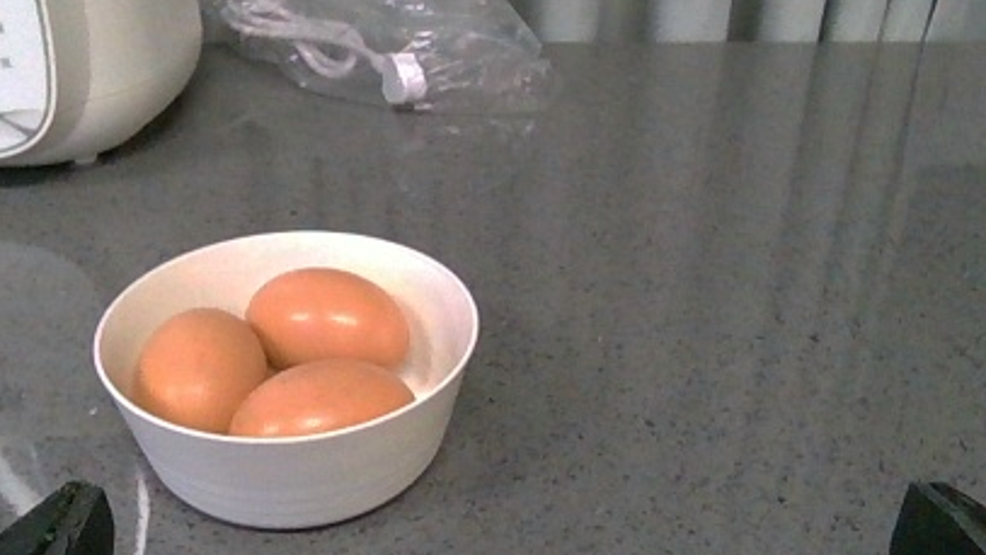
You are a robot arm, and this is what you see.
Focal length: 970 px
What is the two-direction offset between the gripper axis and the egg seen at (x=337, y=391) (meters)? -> left: 0.028 m; down: 0.092 m
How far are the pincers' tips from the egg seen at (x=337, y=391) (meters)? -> 0.176 m
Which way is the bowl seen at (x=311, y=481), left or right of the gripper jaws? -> left
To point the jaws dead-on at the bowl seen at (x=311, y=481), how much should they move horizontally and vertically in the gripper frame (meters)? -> left: 0.035 m; down: 0.108 m
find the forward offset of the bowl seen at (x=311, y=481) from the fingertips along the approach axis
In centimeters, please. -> 12.8 cm
